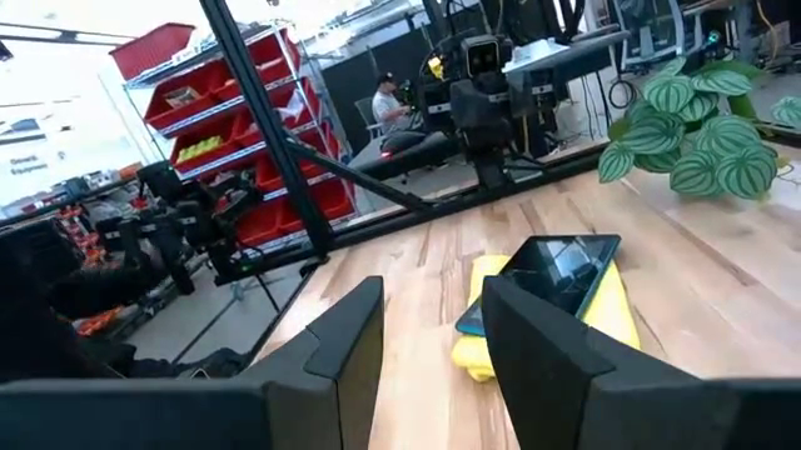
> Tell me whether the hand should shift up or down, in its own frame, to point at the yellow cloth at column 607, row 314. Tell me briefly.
It's down.
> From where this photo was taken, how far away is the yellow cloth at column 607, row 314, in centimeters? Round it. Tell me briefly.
Looks like 35 centimetres.
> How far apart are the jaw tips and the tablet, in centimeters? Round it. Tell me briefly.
36 centimetres away.
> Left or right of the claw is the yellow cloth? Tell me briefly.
I'm going with right.
